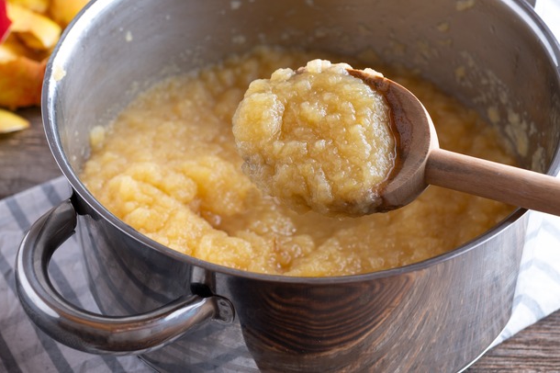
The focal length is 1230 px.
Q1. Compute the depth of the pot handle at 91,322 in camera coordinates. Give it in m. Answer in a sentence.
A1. The pot handle at 91,322 is at a depth of 0.450 m.

